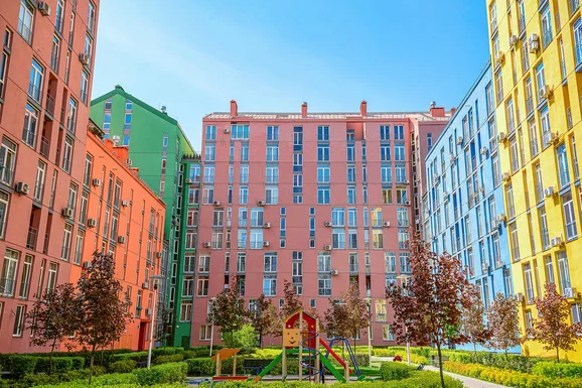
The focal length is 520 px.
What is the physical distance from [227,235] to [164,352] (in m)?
24.2

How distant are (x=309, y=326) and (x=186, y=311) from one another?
123 feet

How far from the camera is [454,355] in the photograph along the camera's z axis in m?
32.2

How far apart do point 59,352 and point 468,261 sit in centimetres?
2985

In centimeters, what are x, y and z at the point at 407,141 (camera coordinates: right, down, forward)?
(1334, -601, 5935)

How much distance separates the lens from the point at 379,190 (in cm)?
5791

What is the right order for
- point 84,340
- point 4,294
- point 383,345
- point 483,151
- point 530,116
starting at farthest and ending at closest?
point 383,345, point 483,151, point 530,116, point 4,294, point 84,340

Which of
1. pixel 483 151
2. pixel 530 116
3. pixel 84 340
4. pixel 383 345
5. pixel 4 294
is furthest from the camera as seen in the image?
pixel 383 345

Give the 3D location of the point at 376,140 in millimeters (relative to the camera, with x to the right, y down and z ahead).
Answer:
(9784, -6135, 59493)

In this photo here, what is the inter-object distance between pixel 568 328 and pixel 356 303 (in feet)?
57.0

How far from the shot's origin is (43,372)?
21.7 m

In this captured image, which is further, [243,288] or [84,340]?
[243,288]

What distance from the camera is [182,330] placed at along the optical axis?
54.8 m

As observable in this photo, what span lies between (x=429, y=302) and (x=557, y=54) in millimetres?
18689

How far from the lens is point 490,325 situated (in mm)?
27792

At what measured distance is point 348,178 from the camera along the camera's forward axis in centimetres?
5859

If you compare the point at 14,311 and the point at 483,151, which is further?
the point at 483,151

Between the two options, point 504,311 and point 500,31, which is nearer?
point 504,311

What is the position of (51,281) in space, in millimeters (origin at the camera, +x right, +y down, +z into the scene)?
(-13486, 4941, 29268)

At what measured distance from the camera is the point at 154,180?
57.7m

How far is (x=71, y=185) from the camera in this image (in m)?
32.2

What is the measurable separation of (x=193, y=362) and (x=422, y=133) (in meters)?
39.1

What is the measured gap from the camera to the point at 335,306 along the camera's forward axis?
37177mm
